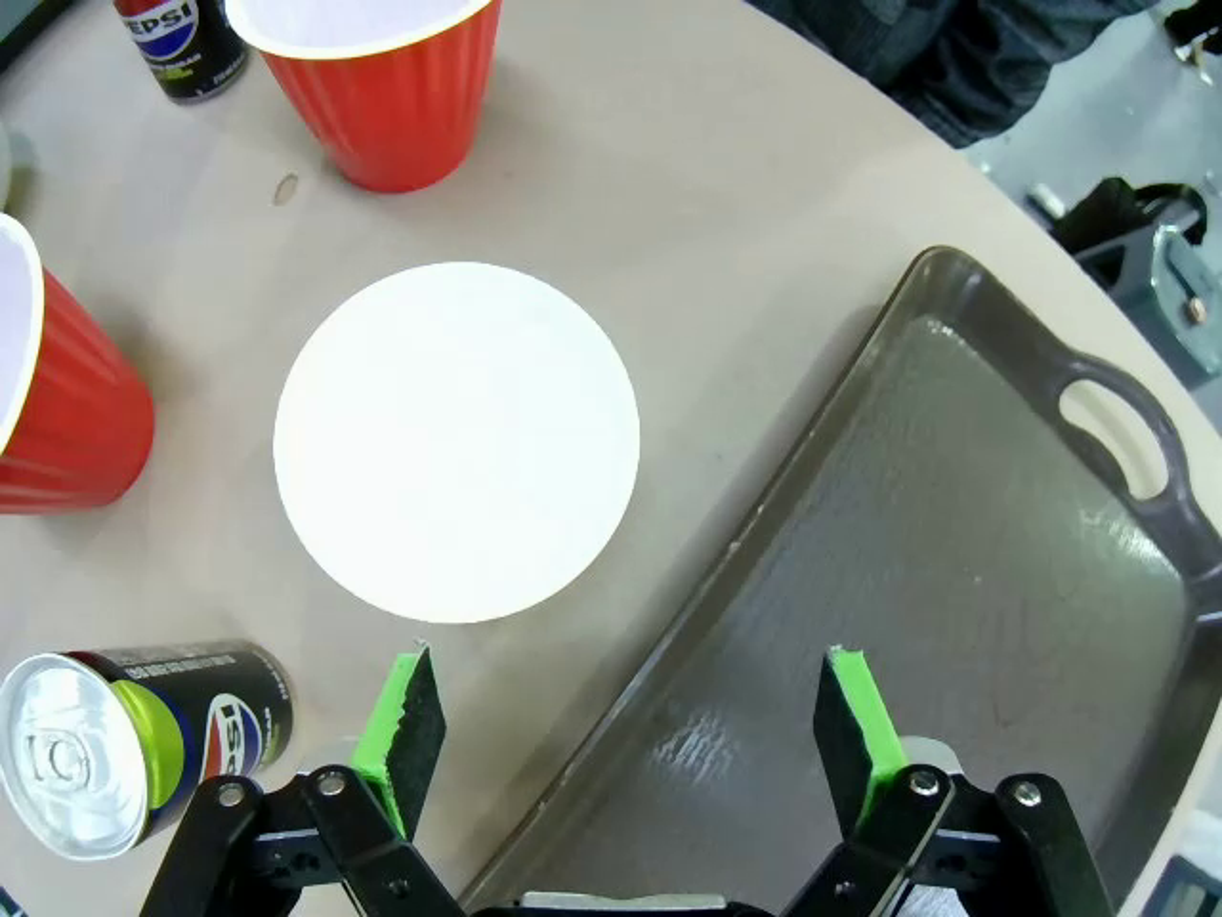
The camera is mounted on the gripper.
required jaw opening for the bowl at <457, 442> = 4.4 inches.
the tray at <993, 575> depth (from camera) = 10.5 inches.
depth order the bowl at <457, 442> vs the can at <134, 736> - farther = The bowl.
